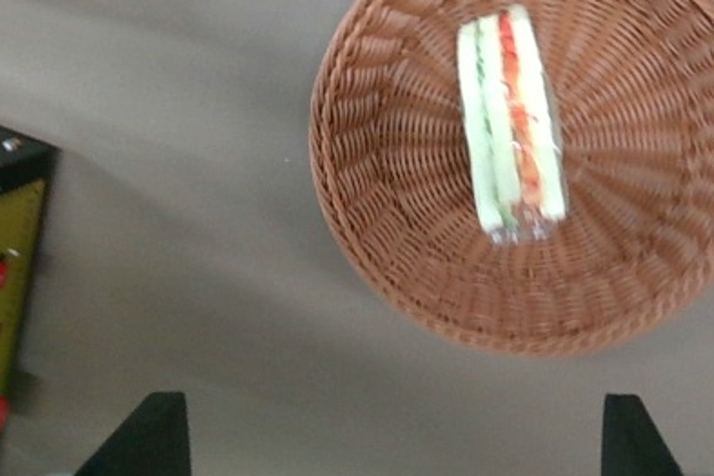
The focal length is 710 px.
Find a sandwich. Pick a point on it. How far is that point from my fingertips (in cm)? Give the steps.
Where the fingertips would meet: at (401, 404), depth ≈ 16.3 cm
Sandwich: at (509, 122), depth ≈ 40.8 cm
Forward = object depth - fingertip depth = 40.8 - 16.3 = 24.5 cm
Right of the fingertips ≈ 4.4 cm
Down from the fingertips ≈ -8.5 cm
Total distance = sqrt(forward^2 + right^2 + down^2) = sqrt(24.5^2 + 4.4^2 + (-8.5)^2) = 26.3 cm
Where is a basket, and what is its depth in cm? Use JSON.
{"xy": [395, 260], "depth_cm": 49.8}
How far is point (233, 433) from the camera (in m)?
0.59
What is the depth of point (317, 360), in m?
0.57
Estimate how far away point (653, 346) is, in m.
0.54
